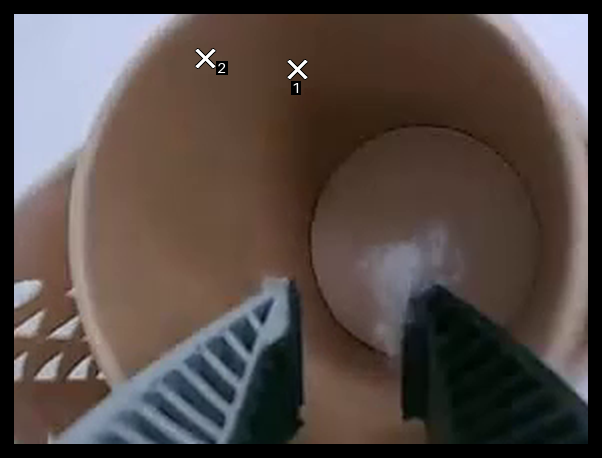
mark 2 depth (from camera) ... 15.4 cm
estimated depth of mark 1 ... 16.8 cm
